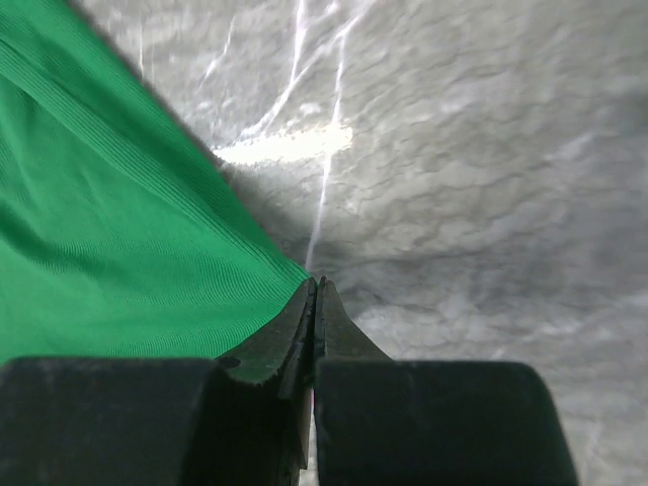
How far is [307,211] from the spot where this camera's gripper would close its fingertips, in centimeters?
4.6

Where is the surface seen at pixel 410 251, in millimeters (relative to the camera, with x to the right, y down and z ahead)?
(34, 5, 174)

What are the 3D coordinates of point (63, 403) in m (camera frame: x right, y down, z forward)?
(-0.022, 0.013, 0.032)

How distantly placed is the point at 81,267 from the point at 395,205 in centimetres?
16.6

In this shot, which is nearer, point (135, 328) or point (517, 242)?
point (517, 242)

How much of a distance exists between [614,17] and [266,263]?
0.159 meters

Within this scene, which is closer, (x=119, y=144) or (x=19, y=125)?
(x=119, y=144)

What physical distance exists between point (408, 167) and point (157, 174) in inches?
4.22

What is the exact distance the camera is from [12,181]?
20.6 centimetres

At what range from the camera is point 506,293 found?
0.167 metres

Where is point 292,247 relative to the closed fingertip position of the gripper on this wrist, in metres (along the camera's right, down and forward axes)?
(-0.013, -0.015, 0.039)

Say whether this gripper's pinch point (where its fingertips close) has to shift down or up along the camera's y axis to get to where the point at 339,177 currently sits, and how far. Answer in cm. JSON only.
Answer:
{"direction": "up", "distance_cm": 4.6}

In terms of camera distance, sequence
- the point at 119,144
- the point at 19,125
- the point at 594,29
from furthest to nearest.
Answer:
the point at 19,125 → the point at 119,144 → the point at 594,29

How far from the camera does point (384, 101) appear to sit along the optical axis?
0.536ft

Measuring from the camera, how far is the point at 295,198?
0.182m

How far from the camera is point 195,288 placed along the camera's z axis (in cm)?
19.0

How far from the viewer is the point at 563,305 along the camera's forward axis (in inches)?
6.41

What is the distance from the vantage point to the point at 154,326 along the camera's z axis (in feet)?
0.684

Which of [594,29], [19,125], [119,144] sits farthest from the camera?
[19,125]

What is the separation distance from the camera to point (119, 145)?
6.77 inches

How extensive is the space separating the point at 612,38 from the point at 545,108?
0.030m

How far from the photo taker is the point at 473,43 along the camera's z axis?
15.0 centimetres

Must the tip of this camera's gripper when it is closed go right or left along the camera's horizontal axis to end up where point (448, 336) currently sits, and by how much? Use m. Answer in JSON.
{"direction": "right", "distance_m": 0.057}

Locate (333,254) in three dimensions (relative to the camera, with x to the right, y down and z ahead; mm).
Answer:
(1, 6, 183)

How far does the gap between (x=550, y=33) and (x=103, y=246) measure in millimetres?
220

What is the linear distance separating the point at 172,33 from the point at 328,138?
0.087 meters
